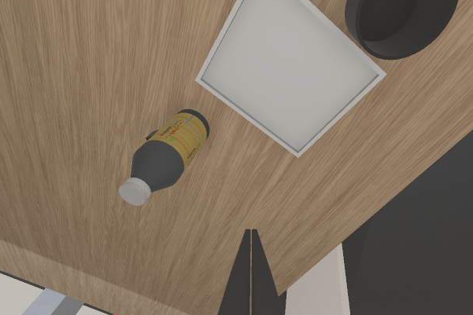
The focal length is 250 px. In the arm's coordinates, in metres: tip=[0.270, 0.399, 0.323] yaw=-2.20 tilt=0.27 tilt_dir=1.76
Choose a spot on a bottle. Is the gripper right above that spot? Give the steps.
Bottle: pixel (165, 156)
Going straight down, the gripper lands at: (284, 97)
Offset right in the picture ≈ -0.126 m
Offset up in the picture ≈ -0.037 m
Picture right, in the arm's axes = (cos(yaw), sin(yaw)) = (cos(-2.20), sin(-2.20)) = (-0.589, -0.808)
Picture up, in the arm's axes = (-sin(yaw), cos(yaw)) = (0.808, -0.589)
Move = offset right × picture right + offset up × picture up = -0.126 × (-0.589, -0.808) + (-0.037) × (0.808, -0.589) = (0.044, 0.124) m
New position = tip + move = (0.270, 0.399) + (0.044, 0.124) = (0.314, 0.523) m
Length of the move = √(0.044² + 0.124²) = 0.132 m
Lined up (within 0.02 m)? 0.132 ≥ 0.02, so no
